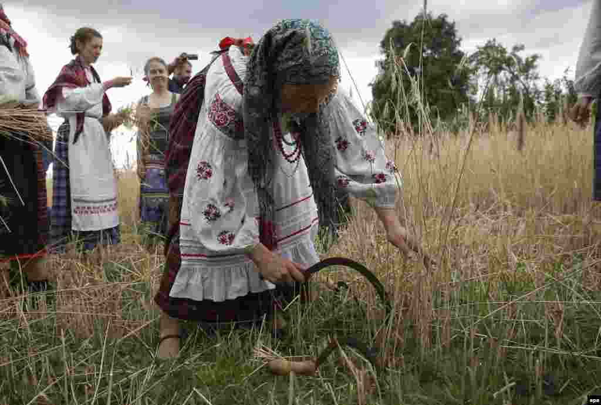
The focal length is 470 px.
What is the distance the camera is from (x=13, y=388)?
136cm

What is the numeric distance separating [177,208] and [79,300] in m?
0.64

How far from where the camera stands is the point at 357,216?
2076 mm

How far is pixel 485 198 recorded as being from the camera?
4086mm

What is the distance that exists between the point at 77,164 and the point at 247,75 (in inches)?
85.1

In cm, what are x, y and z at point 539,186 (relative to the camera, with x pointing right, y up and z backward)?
(177, 12, -349)

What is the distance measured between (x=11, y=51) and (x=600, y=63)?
257cm

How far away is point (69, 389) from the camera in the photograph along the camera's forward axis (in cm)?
141

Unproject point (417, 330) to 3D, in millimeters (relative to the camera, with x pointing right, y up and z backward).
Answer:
(347, -378, -1401)

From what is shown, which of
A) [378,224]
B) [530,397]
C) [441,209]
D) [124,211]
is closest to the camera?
[530,397]

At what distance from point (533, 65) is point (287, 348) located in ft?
8.22

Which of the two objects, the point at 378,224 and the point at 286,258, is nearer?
the point at 286,258

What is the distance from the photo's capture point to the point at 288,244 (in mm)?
1743

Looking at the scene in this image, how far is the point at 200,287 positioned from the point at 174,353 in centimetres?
25

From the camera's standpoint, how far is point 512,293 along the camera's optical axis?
1819 mm

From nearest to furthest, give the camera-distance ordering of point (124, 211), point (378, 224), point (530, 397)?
1. point (530, 397)
2. point (378, 224)
3. point (124, 211)

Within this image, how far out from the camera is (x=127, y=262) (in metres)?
2.95

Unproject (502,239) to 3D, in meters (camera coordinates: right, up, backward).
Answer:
(1.01, -0.19, -2.37)

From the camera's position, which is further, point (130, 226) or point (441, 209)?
point (130, 226)

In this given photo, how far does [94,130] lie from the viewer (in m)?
3.16

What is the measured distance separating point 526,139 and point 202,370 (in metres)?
3.75

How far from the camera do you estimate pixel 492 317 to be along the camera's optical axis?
4.79 feet

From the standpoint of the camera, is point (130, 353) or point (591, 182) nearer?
point (130, 353)
